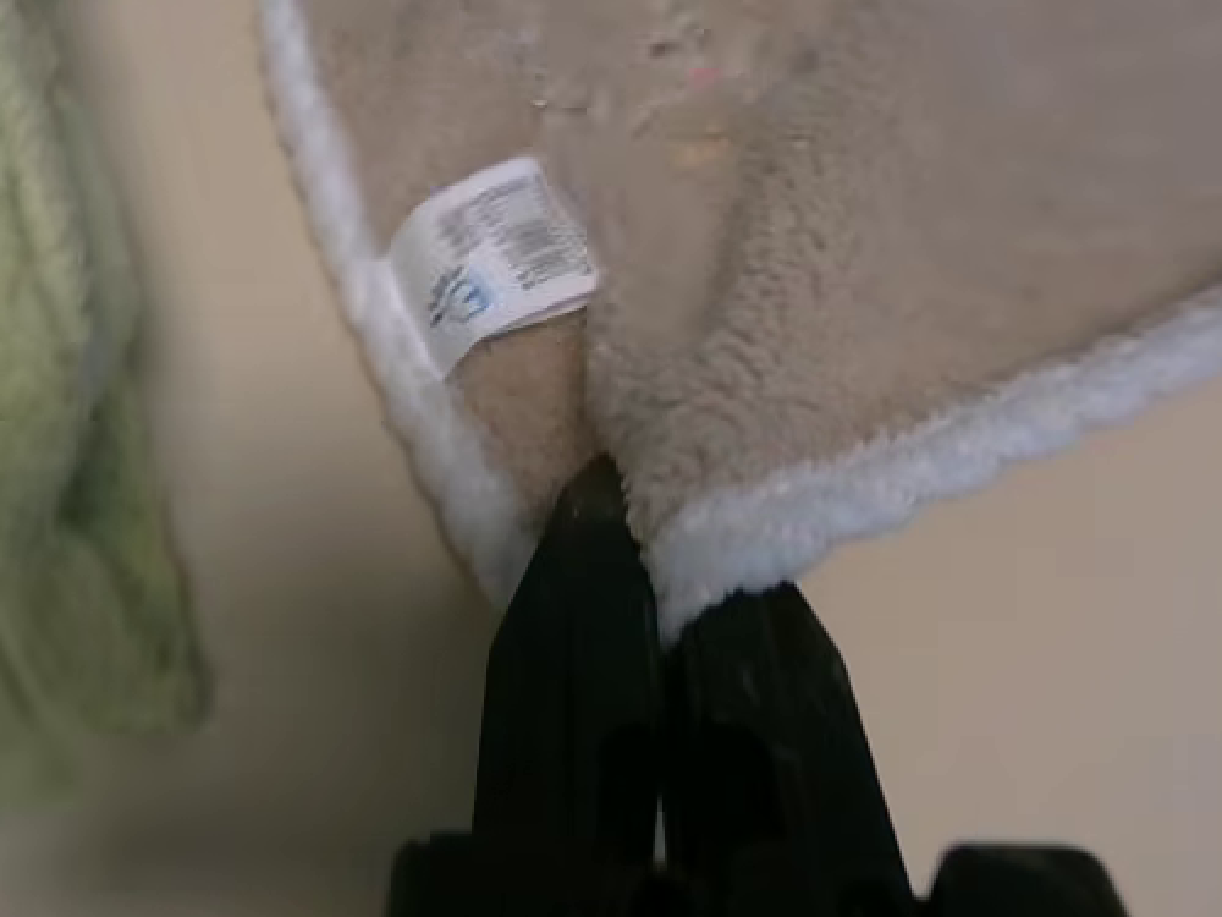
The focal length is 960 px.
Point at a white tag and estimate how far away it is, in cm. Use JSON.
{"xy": [490, 260], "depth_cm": 12.5}
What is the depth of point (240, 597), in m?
0.12
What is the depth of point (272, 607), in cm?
12.1
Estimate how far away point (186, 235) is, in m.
0.14
